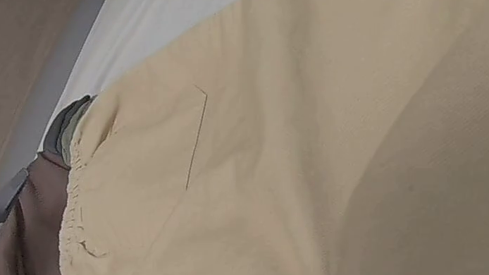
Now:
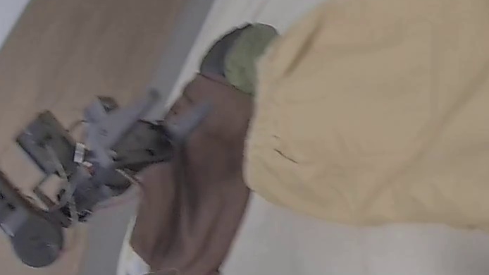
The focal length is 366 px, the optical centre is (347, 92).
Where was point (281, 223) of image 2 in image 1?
out of view
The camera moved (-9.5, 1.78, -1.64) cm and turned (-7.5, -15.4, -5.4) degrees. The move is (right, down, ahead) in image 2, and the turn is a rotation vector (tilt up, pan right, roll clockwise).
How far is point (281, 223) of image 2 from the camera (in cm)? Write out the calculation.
Match in image 1: out of view, so can't triangulate
Depth by eye: about 36.1 cm
